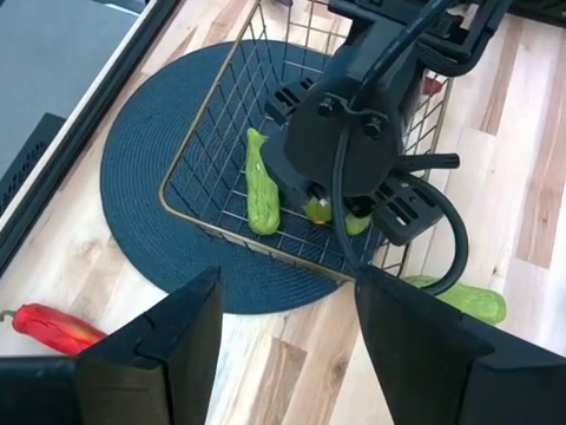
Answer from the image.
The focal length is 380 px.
Measured from the camera, the surface at [481, 110] is 53.2 cm away.
Between the surface at [298, 187] and the surface at [229, 86], the nearer to the camera turns out to be the surface at [298, 187].
Taking the surface at [380, 58] as the reference, the surface at [256, 301] is farther away by 24.9 cm.
